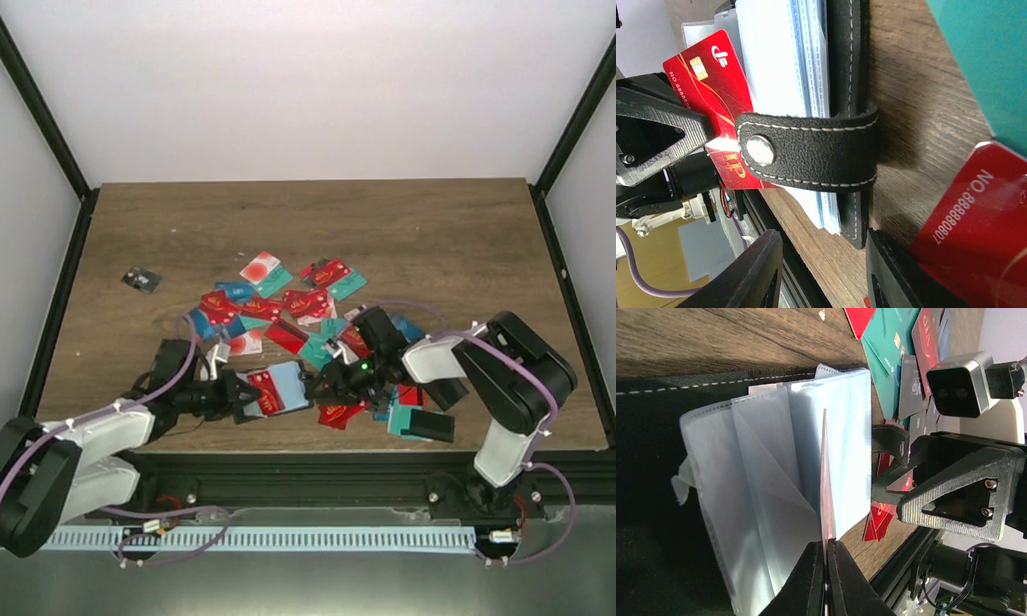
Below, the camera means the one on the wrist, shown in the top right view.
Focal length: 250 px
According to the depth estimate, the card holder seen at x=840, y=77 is 7.5 cm from the camera.
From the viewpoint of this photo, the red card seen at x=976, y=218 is 5.6 cm away.
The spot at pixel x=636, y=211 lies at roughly 32.5 cm from the camera.
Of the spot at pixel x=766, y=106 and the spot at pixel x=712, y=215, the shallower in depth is the spot at pixel x=766, y=106.
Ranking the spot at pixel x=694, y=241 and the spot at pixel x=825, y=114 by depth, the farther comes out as the spot at pixel x=694, y=241.
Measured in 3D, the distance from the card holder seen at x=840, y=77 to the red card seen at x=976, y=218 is 5.1 cm.
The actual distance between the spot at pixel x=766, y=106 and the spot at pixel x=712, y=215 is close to 139.7 cm.
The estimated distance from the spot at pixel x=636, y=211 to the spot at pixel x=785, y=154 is 35.0 cm.
